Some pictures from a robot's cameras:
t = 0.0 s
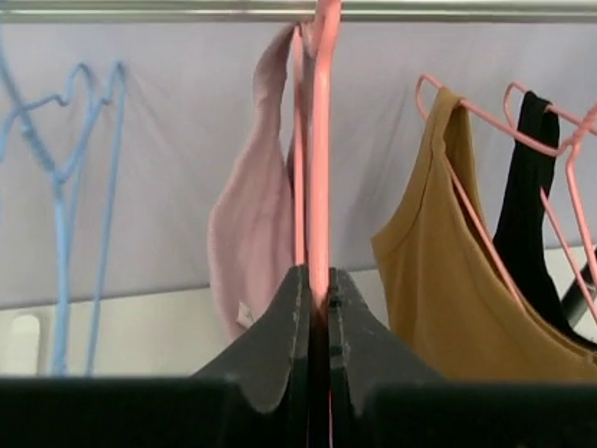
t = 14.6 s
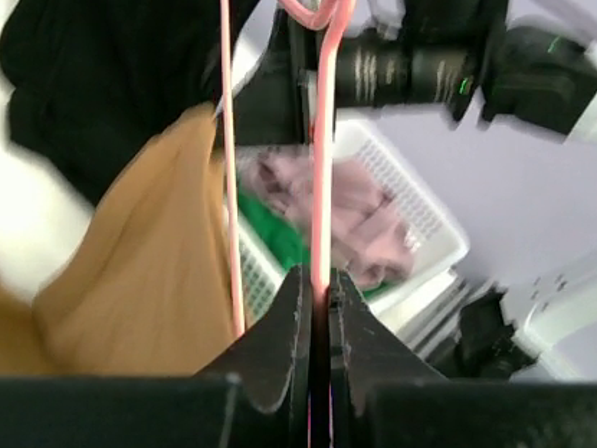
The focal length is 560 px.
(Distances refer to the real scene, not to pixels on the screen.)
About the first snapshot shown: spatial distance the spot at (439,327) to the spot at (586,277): 13.1 centimeters.
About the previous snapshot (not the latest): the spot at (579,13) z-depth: 25.0 centimeters.
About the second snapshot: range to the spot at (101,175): 58.6 centimeters.
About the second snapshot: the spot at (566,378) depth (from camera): 85.5 centimeters.
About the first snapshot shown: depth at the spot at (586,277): 46.1 centimeters.
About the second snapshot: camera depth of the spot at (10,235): 51.2 centimeters.
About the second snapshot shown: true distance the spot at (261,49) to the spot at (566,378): 79.2 centimeters.
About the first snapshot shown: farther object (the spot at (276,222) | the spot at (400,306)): The spot at (400,306).
